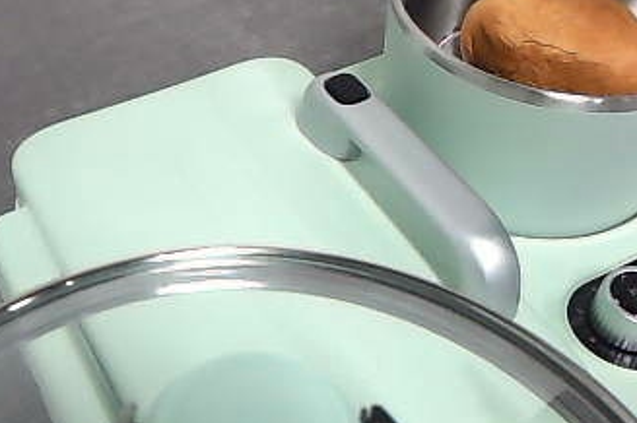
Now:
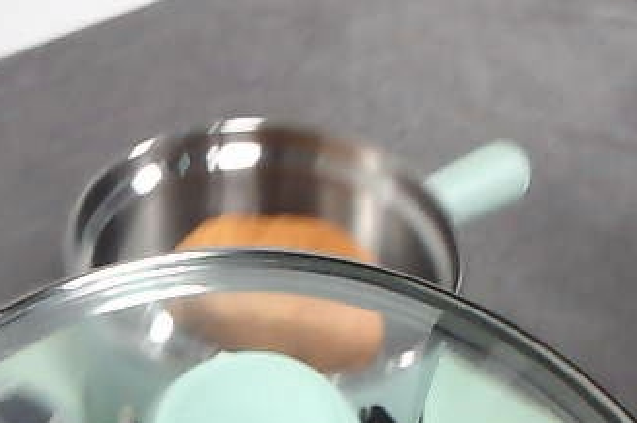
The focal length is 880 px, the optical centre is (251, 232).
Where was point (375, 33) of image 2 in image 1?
out of view
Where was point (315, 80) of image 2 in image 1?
out of view
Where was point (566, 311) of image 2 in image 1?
out of view
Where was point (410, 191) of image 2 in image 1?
out of view
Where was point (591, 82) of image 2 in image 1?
out of view
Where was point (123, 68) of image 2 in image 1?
out of view
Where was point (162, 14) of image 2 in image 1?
out of view
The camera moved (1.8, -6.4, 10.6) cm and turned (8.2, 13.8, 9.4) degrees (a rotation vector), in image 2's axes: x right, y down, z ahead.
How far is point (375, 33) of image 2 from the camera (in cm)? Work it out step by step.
Match in image 1: out of view, so can't triangulate
Estimated depth ≈ 78.8 cm
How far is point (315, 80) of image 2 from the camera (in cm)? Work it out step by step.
Match in image 1: out of view, so can't triangulate
Estimated depth ≈ 72.3 cm
